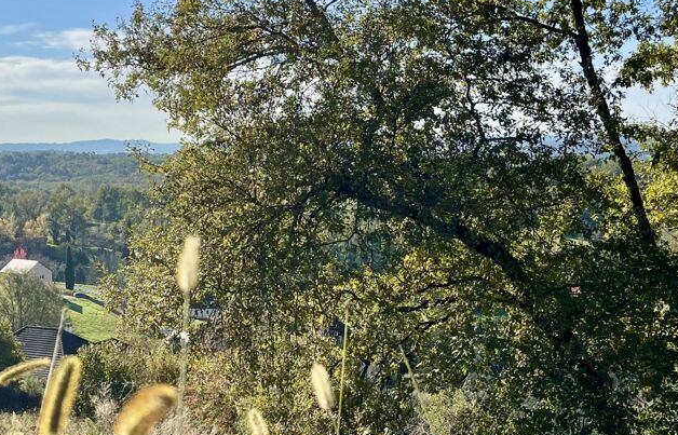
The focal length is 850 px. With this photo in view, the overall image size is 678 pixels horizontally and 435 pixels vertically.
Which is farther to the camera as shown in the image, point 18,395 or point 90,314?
point 90,314

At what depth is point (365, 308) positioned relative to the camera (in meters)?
10.5

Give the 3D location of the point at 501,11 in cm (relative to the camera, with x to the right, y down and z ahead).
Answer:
(205, -262, 1121)

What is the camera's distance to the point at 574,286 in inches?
397

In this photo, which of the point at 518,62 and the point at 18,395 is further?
the point at 18,395

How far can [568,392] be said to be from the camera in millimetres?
9581

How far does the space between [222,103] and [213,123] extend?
0.35 m

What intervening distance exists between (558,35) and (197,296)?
5774 mm

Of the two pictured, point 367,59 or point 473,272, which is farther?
point 473,272

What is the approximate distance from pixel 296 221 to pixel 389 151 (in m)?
1.33

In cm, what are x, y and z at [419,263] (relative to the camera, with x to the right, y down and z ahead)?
(104, 61, 1124)

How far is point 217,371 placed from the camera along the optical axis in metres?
10.6

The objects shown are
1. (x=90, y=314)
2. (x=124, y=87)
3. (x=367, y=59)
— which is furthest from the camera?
(x=90, y=314)

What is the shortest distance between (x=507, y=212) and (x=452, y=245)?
2.68 ft

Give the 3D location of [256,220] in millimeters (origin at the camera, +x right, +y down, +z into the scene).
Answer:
(-974, 39, 9888)

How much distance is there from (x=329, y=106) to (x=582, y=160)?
10.6ft

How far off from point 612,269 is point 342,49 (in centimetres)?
390

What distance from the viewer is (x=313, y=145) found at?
9.62 m

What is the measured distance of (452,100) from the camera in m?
9.93

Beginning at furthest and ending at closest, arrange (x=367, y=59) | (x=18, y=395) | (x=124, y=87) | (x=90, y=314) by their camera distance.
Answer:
(x=90, y=314) > (x=18, y=395) > (x=124, y=87) > (x=367, y=59)

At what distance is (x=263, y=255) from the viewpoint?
9726 millimetres

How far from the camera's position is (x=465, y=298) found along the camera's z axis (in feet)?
36.7

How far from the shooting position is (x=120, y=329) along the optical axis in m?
12.5
